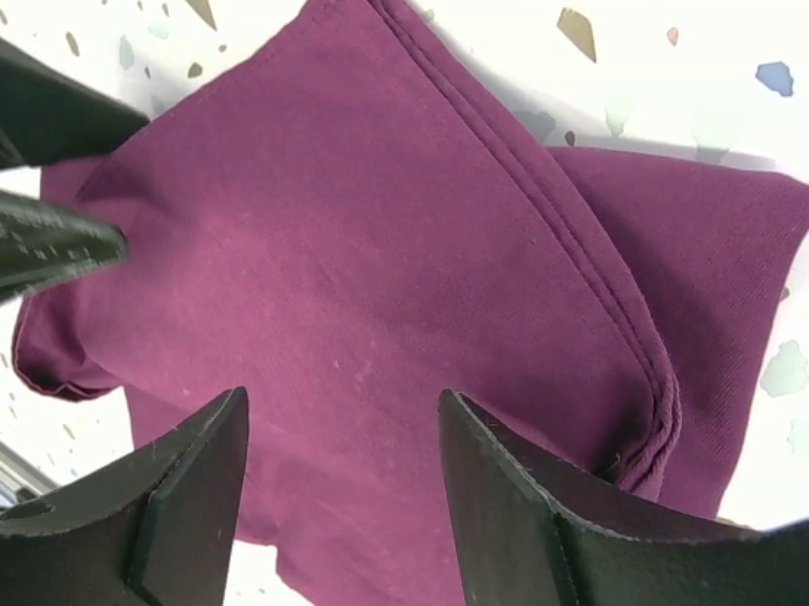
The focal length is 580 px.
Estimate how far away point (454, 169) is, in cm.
16.7
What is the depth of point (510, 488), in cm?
8.5
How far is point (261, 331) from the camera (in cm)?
20.6
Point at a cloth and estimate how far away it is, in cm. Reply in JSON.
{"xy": [357, 238], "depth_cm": 18.1}
